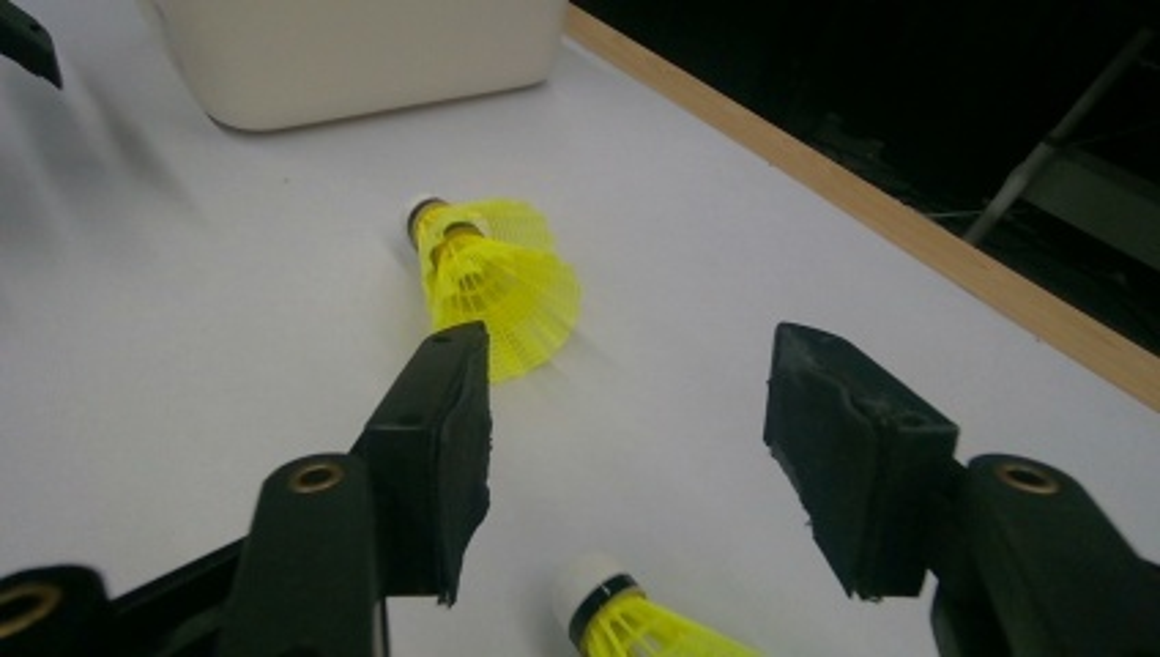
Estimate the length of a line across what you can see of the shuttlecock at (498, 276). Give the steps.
Physical span ≈ 7.8 cm
Endpoints: (481, 201), (522, 374)
Apparent span = √((522 - 481)² + (374 - 201)²) = 178 px
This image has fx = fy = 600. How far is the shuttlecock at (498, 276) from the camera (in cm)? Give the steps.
Distance = focal length · physical span / apparent span = 600 · 7.8 / 178 = 26.3 cm
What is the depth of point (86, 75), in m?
0.35
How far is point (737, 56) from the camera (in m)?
1.41
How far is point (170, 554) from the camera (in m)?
0.19
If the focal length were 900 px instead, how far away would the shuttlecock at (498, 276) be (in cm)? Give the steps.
Distance = focal length · physical span / apparent span = 900 · 7.8 / 178 = 39.4 cm
